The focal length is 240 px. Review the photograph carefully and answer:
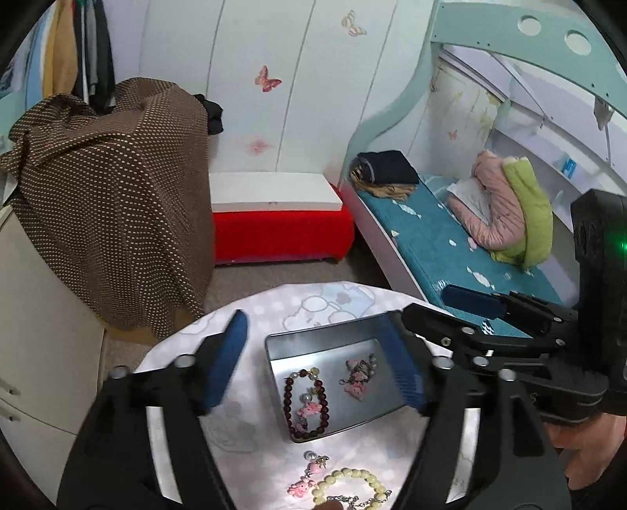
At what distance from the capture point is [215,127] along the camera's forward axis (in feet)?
2.769

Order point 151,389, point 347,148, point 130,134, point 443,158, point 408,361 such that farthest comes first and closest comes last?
point 443,158 > point 347,148 > point 130,134 > point 408,361 > point 151,389

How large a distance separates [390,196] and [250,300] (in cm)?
105.1

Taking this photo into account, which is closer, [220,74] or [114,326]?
[114,326]

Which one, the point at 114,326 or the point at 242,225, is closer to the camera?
the point at 114,326

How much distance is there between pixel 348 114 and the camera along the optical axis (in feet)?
3.608

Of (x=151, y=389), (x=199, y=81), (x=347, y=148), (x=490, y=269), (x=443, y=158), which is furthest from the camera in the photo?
(x=443, y=158)

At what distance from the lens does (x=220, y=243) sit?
1.029 meters

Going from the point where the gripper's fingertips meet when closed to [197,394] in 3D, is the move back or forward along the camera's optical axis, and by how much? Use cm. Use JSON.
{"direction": "back", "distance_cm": 6.9}

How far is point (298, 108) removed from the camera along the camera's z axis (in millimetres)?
1021

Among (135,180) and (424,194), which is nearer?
(135,180)

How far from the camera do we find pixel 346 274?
1319 millimetres

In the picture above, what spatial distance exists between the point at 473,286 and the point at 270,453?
963 mm

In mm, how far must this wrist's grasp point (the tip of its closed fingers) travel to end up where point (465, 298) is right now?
128

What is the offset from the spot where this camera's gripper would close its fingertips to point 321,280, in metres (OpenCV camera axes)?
(0.042, 0.110, 1.121)

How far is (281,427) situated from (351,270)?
119.7 cm

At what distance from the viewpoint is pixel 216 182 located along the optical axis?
1.049 m

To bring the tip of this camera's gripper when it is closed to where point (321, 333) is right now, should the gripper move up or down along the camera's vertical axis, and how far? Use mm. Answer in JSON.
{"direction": "down", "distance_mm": 39}

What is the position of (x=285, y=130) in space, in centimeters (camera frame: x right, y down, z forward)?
(-14.2, -61.1, 109.0)

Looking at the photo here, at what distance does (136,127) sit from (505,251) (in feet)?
5.019

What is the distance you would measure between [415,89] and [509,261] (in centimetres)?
108.6

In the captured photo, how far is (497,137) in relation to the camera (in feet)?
4.234

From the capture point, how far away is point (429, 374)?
0.236 ft

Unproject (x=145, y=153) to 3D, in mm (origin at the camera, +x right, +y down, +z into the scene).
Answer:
(-323, -191, 349)

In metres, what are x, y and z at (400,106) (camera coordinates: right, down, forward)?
(0.477, -0.809, 1.090)

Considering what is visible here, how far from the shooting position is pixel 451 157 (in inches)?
55.99

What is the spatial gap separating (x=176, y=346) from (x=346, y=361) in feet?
0.628
